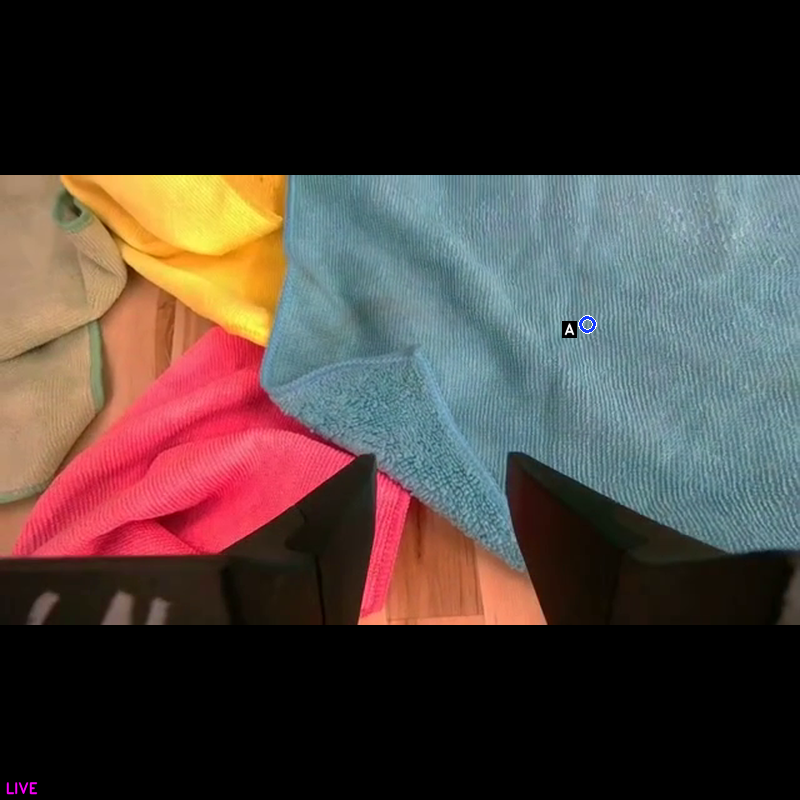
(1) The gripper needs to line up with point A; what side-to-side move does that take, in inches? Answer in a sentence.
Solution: Measured sideways from the fingers, the position of point A is 3.0 inches right.
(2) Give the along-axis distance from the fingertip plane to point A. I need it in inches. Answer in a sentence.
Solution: Measured along the approach axis, the fingertips are short of point A by 3.8 inches.
